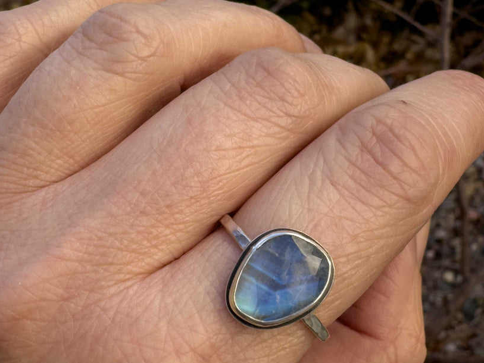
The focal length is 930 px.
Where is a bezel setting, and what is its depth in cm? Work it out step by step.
Pixel: (242, 264)
Endpoints: (232, 313), (322, 245)
Apparent size = √((322 - 232)² + (313 - 245)²) = 113 px
Actual size ≈ 1.4 cm
Depth = focal length · actual size / apparent size = 930 · 1.4 / 113 = 11.5 cm
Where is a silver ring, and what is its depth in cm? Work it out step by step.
Pixel: (278, 278)
Endpoints: (220, 223), (327, 331)
Apparent size = √((327 - 220)² + (331 - 223)²) = 152 px
Actual size ≈ 1.9 cm
Depth = focal length · actual size / apparent size = 930 · 1.9 / 152 = 11.6 cm
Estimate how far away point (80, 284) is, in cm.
12.1
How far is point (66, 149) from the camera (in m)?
0.13
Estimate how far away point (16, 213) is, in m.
0.13
